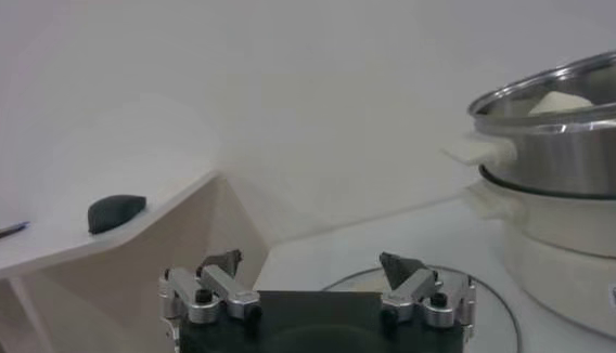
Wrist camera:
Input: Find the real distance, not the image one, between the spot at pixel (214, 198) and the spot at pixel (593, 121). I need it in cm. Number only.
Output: 68.4
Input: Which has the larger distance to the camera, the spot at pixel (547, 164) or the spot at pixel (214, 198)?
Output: spot at pixel (214, 198)
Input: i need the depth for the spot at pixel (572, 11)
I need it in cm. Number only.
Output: 60.2
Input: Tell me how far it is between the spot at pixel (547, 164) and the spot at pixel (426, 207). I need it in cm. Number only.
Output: 41.6
